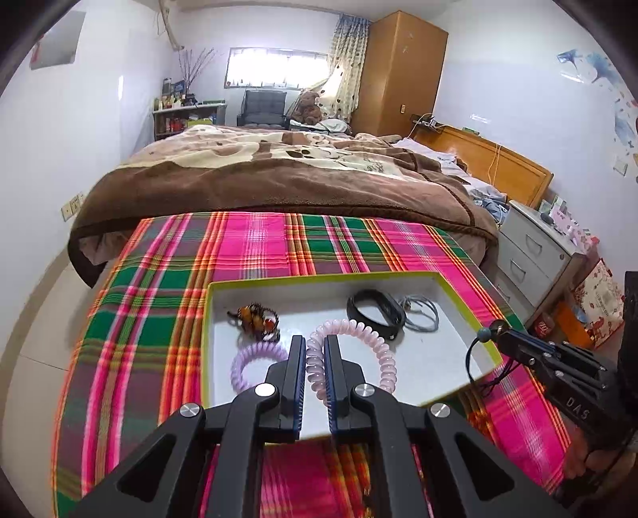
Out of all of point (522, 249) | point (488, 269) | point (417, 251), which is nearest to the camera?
point (417, 251)

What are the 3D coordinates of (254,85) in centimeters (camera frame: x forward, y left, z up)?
(209.5, 70.8, 222.3)

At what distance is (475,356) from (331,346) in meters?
0.225

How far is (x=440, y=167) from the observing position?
4.165 feet

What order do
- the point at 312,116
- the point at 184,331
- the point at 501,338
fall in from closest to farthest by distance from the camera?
the point at 501,338 → the point at 184,331 → the point at 312,116

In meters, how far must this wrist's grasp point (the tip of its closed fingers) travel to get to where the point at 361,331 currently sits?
0.029

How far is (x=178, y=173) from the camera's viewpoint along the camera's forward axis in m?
0.642

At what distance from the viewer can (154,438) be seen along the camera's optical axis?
50 millimetres

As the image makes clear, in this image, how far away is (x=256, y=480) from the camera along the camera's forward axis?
47 mm

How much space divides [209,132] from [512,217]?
5.618ft

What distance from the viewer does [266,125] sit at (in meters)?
2.064

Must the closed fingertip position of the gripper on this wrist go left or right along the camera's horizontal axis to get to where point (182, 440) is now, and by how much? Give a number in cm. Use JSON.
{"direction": "left", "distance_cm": 3.9}

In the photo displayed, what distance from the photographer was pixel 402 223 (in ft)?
1.564

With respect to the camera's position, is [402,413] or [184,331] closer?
[402,413]

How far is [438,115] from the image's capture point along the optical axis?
1721 mm

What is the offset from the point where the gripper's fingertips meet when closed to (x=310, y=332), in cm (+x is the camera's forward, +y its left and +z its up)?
(10.6, 0.5, -1.8)

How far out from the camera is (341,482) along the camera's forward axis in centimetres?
13.3

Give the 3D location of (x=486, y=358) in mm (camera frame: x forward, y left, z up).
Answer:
(216, -190, -89)

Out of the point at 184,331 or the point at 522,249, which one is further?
the point at 522,249

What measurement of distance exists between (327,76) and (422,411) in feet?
10.077

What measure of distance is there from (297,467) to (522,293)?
3.704 ft

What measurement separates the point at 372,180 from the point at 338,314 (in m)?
0.771

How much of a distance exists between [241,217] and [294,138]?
1.113m

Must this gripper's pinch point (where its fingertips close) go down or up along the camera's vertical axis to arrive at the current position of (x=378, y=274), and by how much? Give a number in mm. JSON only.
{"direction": "up", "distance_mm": 40}

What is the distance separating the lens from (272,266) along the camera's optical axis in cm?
31.0

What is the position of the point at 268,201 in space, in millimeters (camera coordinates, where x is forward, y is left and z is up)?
(670, 137, 222)

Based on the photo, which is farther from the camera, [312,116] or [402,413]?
[312,116]
